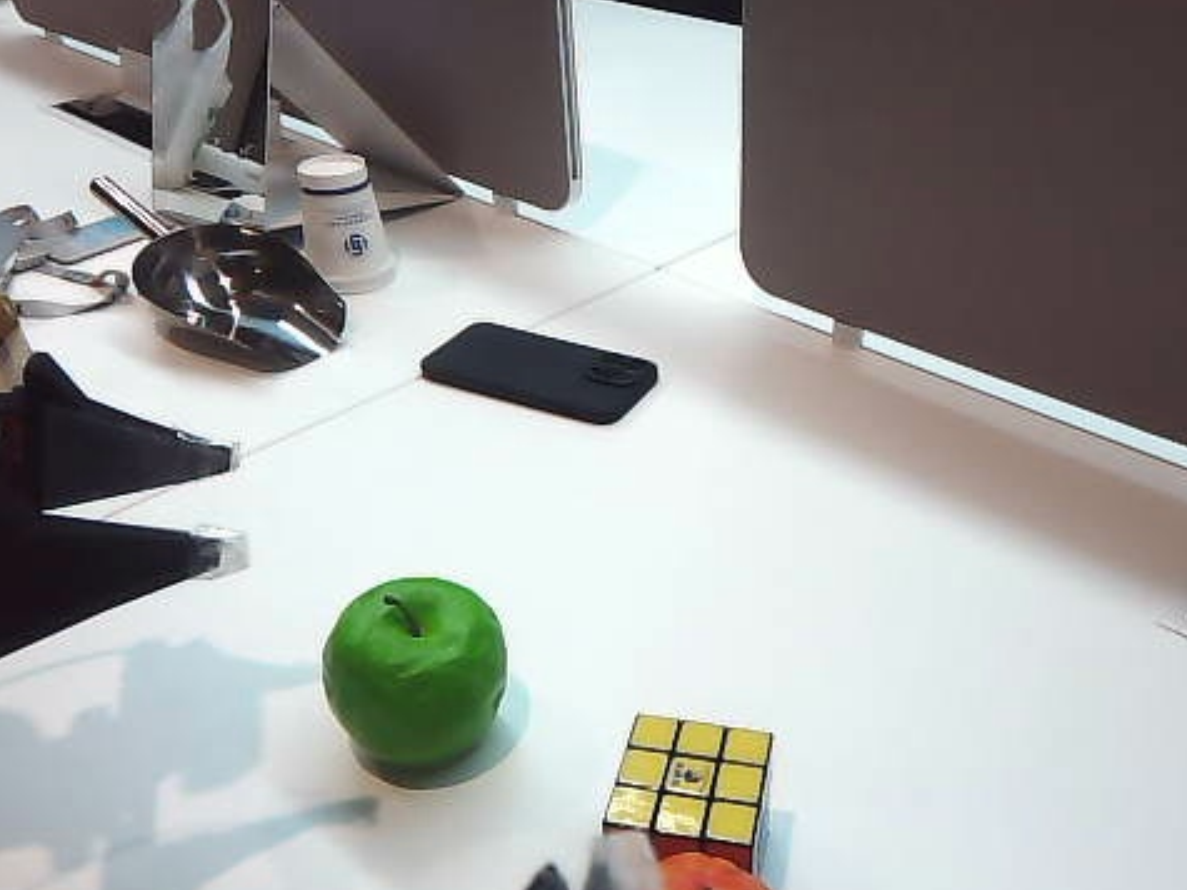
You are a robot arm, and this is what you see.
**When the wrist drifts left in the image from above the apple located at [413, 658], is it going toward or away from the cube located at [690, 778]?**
away from

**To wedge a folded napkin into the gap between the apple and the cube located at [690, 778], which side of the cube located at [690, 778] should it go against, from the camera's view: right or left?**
left

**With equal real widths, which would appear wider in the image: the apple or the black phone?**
the apple

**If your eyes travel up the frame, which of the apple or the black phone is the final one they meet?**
the black phone

